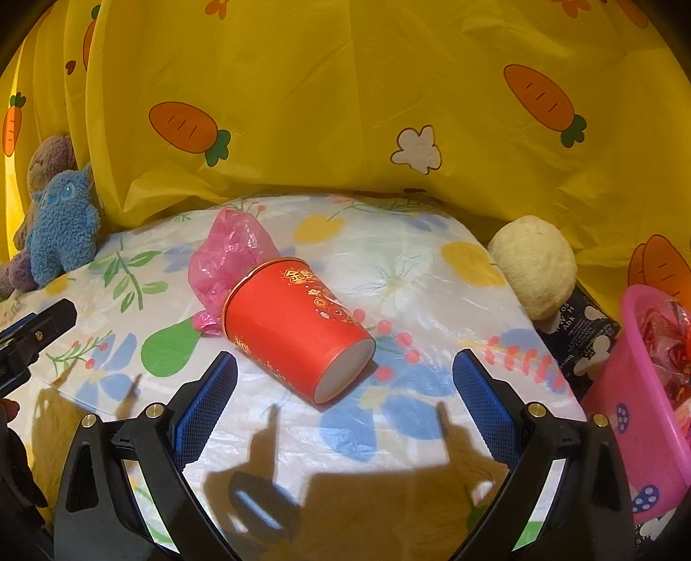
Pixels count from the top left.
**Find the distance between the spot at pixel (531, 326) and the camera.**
roughly 195 mm

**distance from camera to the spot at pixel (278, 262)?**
roughly 177 mm

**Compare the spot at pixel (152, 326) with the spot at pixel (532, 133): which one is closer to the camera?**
the spot at pixel (152, 326)

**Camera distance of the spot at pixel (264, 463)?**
roughly 122 mm

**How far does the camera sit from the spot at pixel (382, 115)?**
roughly 244 mm

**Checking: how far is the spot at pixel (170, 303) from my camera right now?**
roughly 231 mm

